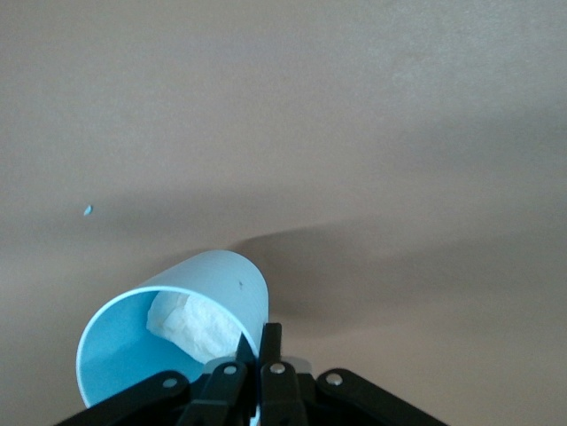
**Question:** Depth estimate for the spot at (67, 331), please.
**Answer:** 0.256 meters.

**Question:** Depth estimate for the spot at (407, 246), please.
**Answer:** 0.223 meters.

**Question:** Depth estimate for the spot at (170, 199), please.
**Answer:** 0.225 meters.

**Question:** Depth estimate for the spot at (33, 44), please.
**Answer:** 0.205 meters.

